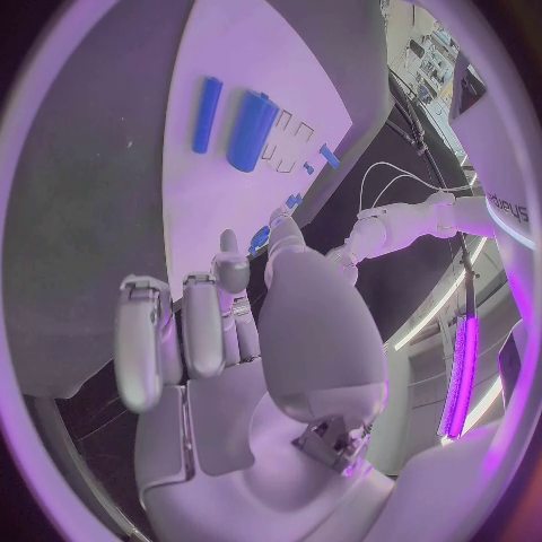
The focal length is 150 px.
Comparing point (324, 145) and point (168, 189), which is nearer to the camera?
point (168, 189)

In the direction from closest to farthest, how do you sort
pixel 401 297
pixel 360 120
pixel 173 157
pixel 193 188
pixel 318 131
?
pixel 173 157, pixel 193 188, pixel 318 131, pixel 360 120, pixel 401 297

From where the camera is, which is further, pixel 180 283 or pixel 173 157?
pixel 180 283

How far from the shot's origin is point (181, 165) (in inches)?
4.57

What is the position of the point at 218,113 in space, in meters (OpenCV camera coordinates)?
(-0.041, -0.109, 0.103)

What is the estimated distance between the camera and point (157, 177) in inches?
4.31

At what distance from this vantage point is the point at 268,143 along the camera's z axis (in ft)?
0.521

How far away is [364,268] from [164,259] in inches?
41.08

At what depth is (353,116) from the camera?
0.247 metres

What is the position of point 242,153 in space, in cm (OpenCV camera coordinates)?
(-2.2, -8.9, 12.8)

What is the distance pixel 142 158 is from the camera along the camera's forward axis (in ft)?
0.285

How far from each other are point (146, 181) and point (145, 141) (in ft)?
0.102

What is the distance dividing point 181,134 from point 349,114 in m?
0.332

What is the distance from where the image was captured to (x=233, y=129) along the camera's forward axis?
12.5cm

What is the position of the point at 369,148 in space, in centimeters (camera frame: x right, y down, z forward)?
(49.3, -46.1, 53.4)

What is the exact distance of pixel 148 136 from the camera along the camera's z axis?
7.8cm

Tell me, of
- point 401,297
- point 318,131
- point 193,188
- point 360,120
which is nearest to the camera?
point 193,188

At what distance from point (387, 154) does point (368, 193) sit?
0.188m

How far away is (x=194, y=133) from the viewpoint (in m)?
0.096

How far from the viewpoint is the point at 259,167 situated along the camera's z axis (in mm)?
198

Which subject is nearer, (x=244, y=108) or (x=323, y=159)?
(x=244, y=108)

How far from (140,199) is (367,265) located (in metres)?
1.079
